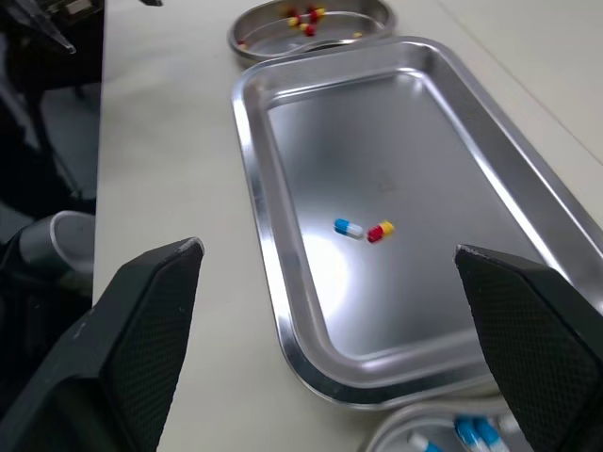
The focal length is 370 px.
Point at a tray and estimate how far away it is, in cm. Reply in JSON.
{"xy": [407, 157], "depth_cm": 30.2}
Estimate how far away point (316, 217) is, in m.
0.275
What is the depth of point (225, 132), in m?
0.333
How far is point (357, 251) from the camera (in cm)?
25.8
